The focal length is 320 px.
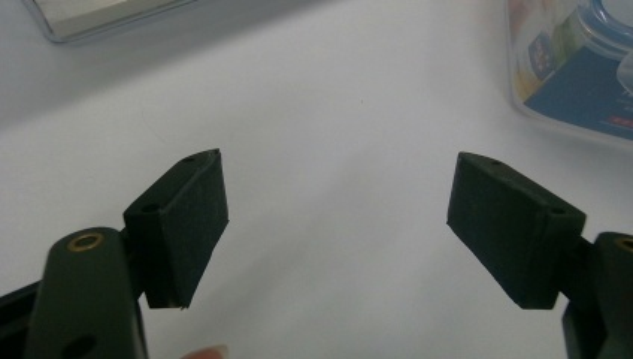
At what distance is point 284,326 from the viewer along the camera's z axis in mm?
133

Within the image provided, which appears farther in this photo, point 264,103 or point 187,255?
point 264,103

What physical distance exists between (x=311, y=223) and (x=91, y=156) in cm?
11.3

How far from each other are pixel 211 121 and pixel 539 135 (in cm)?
20.1

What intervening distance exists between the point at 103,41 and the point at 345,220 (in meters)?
0.18

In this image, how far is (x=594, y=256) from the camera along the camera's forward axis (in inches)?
2.76

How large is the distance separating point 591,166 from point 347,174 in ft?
0.51

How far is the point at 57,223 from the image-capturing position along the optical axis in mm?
141

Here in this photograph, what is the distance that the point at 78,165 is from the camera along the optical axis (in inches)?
6.10

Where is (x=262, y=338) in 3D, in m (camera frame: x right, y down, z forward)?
(-0.021, 0.064, 0.130)

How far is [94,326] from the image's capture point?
4.9 centimetres

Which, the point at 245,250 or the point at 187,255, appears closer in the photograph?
the point at 187,255

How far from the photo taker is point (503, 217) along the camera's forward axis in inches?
3.37

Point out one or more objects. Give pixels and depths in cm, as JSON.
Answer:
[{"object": "food box", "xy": [575, 68], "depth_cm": 16.4}, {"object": "rack", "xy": [96, 20], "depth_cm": 19.0}]

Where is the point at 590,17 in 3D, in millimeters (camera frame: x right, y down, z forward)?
(128, -75, 149)

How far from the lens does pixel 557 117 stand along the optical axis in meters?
0.20

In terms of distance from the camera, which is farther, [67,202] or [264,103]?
[264,103]

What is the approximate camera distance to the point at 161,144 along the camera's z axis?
166 millimetres
